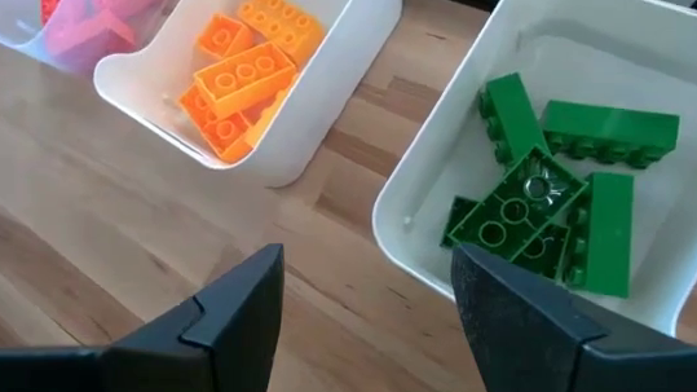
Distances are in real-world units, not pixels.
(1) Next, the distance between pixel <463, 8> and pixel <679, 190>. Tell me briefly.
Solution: Roughly 18.3 cm in a straight line.
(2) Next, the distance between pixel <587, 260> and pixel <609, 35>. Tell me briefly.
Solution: Roughly 14.5 cm in a straight line.
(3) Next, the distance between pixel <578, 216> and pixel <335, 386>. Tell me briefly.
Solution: Roughly 17.9 cm in a straight line.
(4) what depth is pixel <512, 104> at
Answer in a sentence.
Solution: I'd say 24.9 cm.
